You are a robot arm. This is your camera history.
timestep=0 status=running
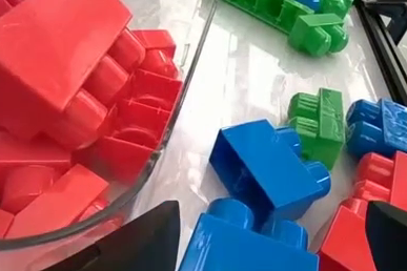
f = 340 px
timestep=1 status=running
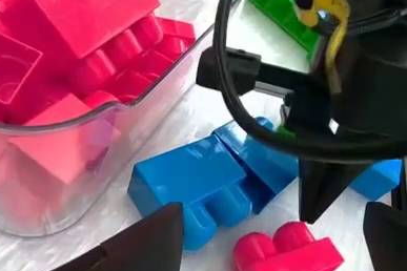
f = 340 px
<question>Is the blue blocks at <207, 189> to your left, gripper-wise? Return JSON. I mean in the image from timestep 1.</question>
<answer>{"estimate": true}</answer>
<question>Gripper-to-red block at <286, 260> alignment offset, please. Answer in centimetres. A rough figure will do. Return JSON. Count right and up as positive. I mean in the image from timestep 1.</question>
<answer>{"right_cm": 2, "up_cm": -7}</answer>
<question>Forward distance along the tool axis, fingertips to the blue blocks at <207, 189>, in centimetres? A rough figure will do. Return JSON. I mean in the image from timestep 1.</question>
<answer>{"estimate_cm": 10}</answer>
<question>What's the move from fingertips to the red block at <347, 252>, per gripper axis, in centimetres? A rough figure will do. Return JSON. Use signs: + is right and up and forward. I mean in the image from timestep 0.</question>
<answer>{"right_cm": 5, "up_cm": -6, "forward_cm": 6}</answer>
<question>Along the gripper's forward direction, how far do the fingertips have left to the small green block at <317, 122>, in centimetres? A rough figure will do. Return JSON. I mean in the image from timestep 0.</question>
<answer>{"estimate_cm": 16}</answer>
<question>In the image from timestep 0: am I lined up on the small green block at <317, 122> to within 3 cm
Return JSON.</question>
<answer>{"estimate": false}</answer>
